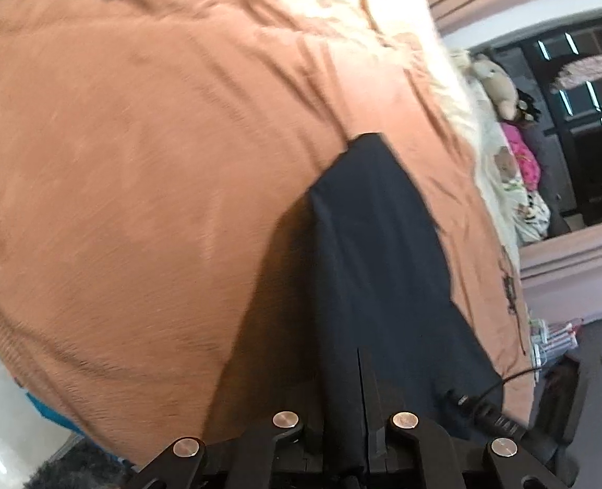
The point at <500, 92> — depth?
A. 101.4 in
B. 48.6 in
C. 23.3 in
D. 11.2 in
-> B
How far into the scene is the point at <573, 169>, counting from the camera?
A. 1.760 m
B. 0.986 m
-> A
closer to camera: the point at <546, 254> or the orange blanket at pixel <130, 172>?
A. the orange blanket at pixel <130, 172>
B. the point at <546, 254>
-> A
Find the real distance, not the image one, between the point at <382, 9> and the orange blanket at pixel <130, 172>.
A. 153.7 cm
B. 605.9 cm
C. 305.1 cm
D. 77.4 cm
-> D
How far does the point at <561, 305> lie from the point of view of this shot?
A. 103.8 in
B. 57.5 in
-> B
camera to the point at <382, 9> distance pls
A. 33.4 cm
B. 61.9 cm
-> B
